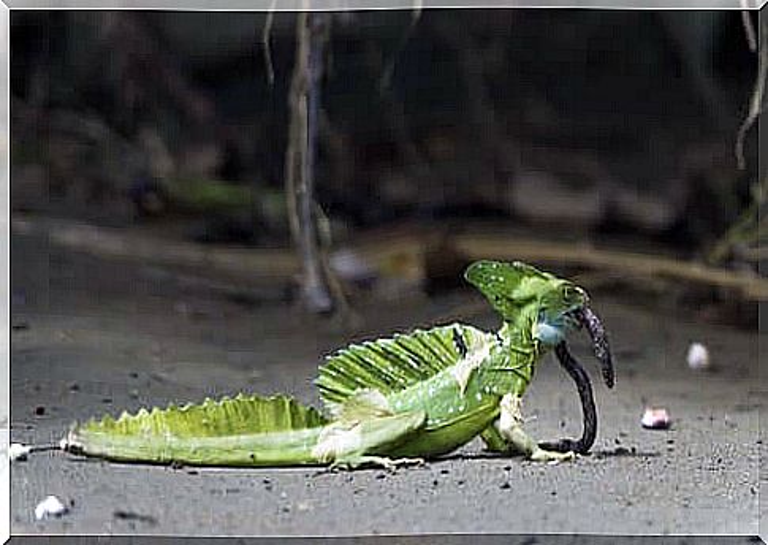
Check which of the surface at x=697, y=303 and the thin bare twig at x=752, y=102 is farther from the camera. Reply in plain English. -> Checking the surface at x=697, y=303 against the thin bare twig at x=752, y=102, the farther from the camera turns out to be the surface at x=697, y=303.
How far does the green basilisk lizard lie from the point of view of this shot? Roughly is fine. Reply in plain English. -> In this image, the depth of the green basilisk lizard is roughly 6 feet.
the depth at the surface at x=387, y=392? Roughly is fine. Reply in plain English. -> Relative to the camera, the surface at x=387, y=392 sits at a depth of 6 feet.
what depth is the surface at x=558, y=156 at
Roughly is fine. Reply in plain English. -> From the viewpoint of this photo, the surface at x=558, y=156 is 11 feet away.
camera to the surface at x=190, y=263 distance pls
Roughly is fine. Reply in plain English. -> Along the camera's viewing axis, the surface at x=190, y=263 is 10 feet out.
